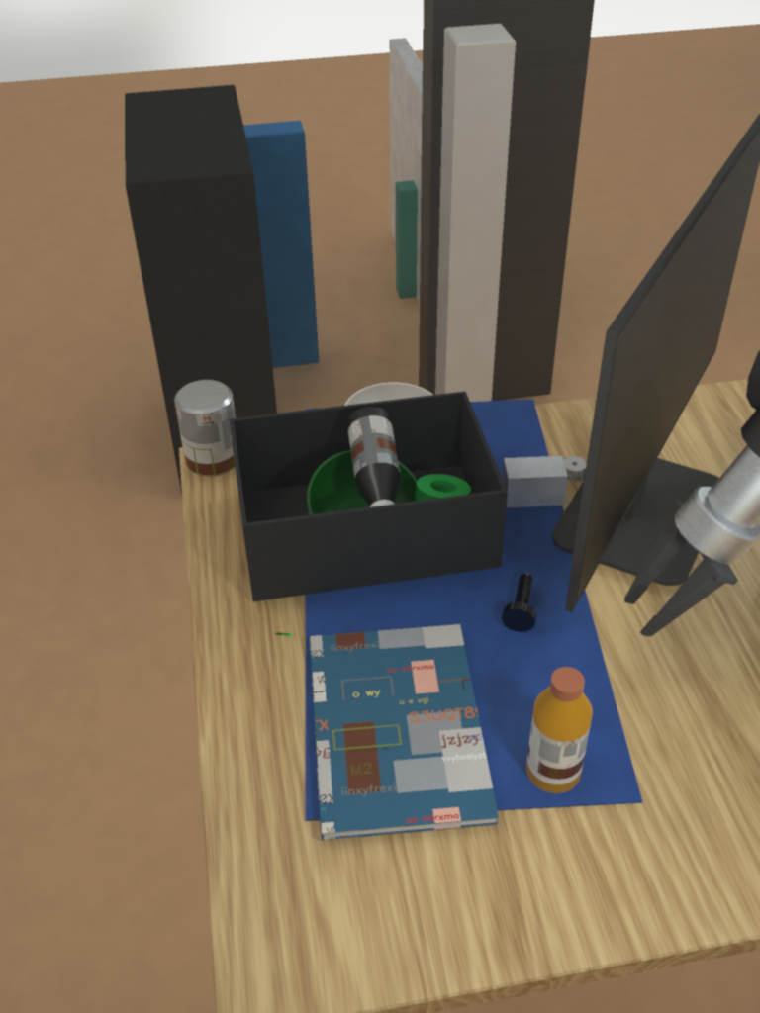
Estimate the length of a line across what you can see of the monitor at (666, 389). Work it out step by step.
True size ≈ 47.5 cm
Edge pixels: (618, 569), (728, 157)
Size in the image = √((728 - 618)² + (569 - 157)²) = 426 px
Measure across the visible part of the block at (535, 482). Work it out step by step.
True size ≈ 6.2 cm
Edge pixels: (534, 458), (536, 506)
Size in the image = √((536 - 534)² + (506 - 458)²) = 48 px
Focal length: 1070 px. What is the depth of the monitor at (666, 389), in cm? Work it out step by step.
Depth = focal length × true size / size in the image = 1070 × 47.5 / 426 = 119.3 cm
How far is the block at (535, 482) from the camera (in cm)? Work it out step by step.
Depth = focal length × true size / size in the image = 1070 × 6.2 / 48 = 138.2 cm
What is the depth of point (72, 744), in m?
2.216
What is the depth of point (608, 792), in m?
1.048
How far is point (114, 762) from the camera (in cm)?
218.1
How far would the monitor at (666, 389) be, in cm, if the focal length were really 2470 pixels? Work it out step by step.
Depth = focal length × true size / size in the image = 2470 × 47.5 / 426 = 275.4 cm
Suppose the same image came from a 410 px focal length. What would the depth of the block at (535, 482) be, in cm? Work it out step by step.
Depth = focal length × true size / size in the image = 410 × 6.2 / 48 = 53.0 cm
